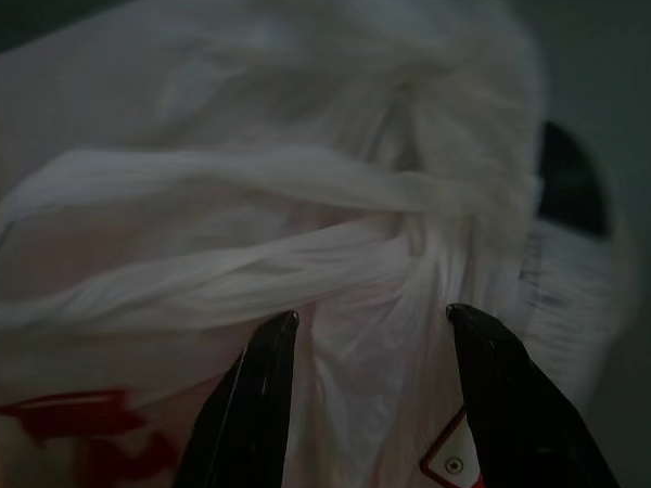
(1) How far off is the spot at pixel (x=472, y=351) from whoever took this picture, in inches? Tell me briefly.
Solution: Measured from the camera, the spot at pixel (x=472, y=351) is 3.8 in away.
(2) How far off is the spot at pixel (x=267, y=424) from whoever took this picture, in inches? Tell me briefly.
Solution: Measured from the camera, the spot at pixel (x=267, y=424) is 3.0 in away.
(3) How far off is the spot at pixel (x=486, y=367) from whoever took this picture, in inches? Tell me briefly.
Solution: Measured from the camera, the spot at pixel (x=486, y=367) is 3.4 in away.
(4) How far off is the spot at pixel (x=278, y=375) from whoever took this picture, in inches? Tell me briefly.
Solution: Measured from the camera, the spot at pixel (x=278, y=375) is 3.5 in away.
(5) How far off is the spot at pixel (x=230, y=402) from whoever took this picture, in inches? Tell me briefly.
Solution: Measured from the camera, the spot at pixel (x=230, y=402) is 3.1 in away.
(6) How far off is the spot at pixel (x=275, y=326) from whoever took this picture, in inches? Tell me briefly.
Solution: Measured from the camera, the spot at pixel (x=275, y=326) is 3.9 in away.
